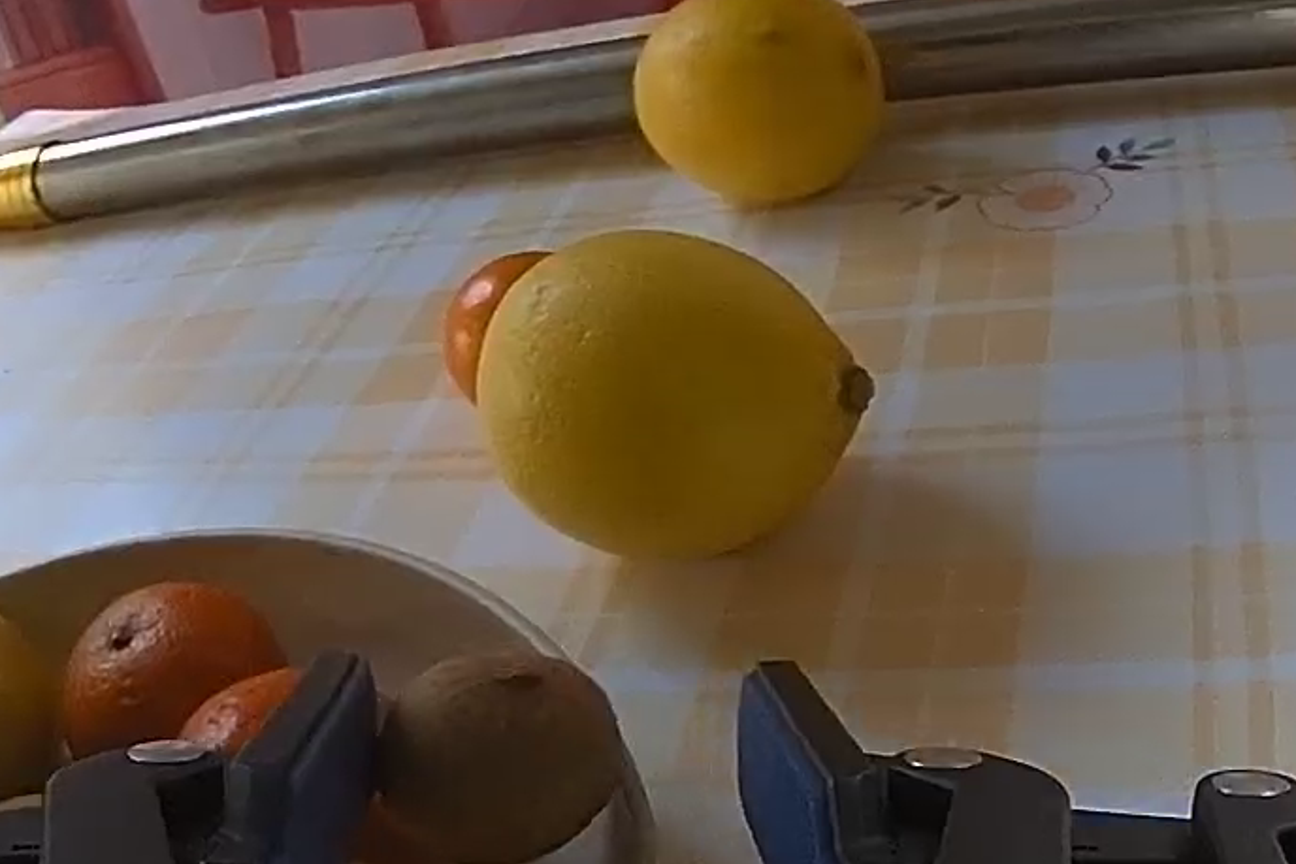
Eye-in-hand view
- Sliding a ruler held flat across the picture from its top edge downward, which of the lemon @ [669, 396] or the kiwi does the ruler reach first?
- The lemon
- Which of the kiwi or the lemon could the wrist camera touch with a shorter straight move?
- The kiwi
- Which would a tape measure from the camera show a smaller reading for, the kiwi or the lemon?
- The kiwi
- If the screen darkens row by row starting at the bottom, which of the lemon or the kiwi goes dark first?
- The kiwi
